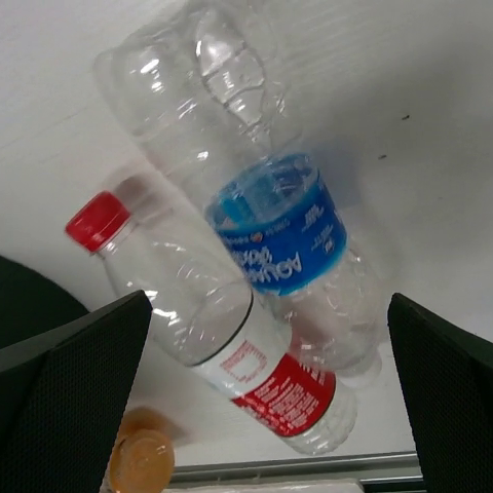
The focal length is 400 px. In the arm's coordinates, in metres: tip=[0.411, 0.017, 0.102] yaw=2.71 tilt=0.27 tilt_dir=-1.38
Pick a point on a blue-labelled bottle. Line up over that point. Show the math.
Blue-labelled bottle: at (194, 84)
Going straight down, the gripper lands at: (282, 243)
Error right in the image ≈ -0.053 m
Error up in the image ≈ 0.049 m
Image right, in the arm's axes = (cos(yaw), sin(yaw)) = (cos(2.71), sin(2.71)) = (-0.908, 0.418)
Image up, in the arm's axes = (-sin(yaw), cos(yaw)) = (-0.418, -0.908)
Move = error right × image right + error up × image up = -0.053 × (-0.908, 0.418) + 0.049 × (-0.418, -0.908) = (0.028, -0.067) m
Target = tip + move = (0.411, 0.017) + (0.028, -0.067) = (0.439, -0.050) m
Length of the move = √(0.028² + (-0.067)²) = 0.073 m
Lined up before the move (within 0.02 m)? 0.073 ≥ 0.02, so no
